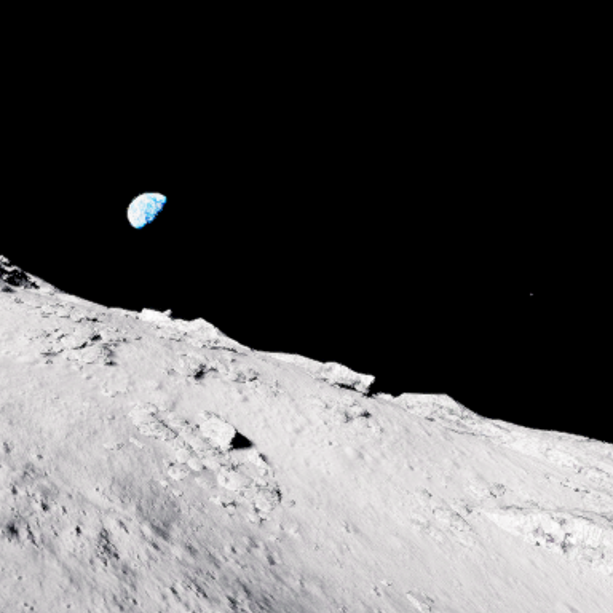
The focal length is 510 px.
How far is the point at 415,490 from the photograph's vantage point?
1412 inches

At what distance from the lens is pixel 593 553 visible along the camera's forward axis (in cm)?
3402

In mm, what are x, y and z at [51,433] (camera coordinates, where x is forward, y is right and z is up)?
(26525, -13306, -6456)

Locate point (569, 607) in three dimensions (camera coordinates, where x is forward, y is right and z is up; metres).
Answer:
(29.60, 12.95, -14.82)

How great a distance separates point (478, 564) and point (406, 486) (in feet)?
21.3

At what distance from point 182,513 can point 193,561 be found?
371 centimetres

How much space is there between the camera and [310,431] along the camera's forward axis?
38.4m

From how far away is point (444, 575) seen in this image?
93.6ft

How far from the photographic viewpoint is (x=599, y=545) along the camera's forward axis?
112ft

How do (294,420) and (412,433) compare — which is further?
(412,433)

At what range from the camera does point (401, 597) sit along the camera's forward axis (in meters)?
25.2

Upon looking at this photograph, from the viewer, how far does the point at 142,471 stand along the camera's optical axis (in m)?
26.5

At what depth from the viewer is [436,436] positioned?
4574 cm

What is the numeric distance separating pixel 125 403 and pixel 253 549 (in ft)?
42.8

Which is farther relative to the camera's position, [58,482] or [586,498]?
[586,498]

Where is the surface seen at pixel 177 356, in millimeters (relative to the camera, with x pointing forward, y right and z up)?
(42850, -10957, -4025)

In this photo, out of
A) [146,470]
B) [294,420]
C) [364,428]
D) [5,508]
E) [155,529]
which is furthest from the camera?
[364,428]

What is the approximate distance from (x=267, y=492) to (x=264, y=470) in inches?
92.0

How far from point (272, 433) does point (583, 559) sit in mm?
19508

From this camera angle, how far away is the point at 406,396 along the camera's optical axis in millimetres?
58247

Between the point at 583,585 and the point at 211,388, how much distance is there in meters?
24.9

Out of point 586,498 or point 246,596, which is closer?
point 246,596

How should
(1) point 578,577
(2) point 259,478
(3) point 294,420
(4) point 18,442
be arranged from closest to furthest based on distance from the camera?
(4) point 18,442 → (2) point 259,478 → (1) point 578,577 → (3) point 294,420
